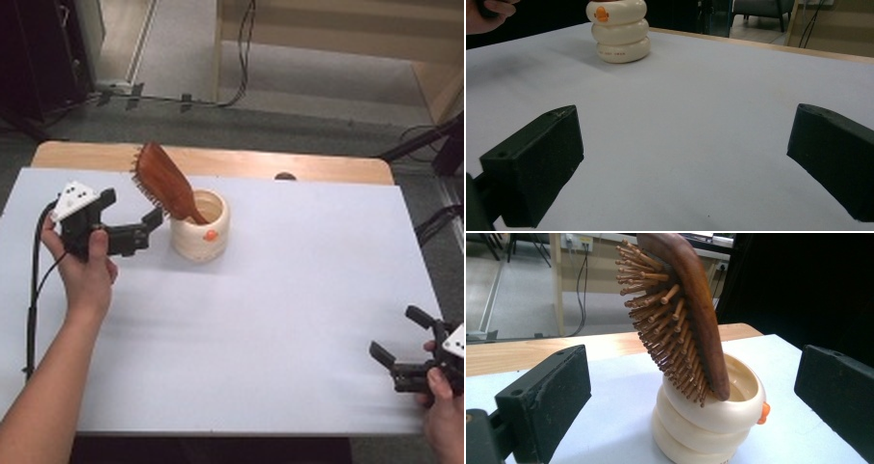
> What's farther from the viewpoint: the point at (687, 336) or the point at (540, 250)?
The farther one is the point at (540, 250).
> Given 5 cm, is the hairbrush located at (683, 315) nearer the camera than that?
no
> Let me know the depth of the holder located at (707, 422). No need to be exact.
Roughly 18 cm from the viewpoint.
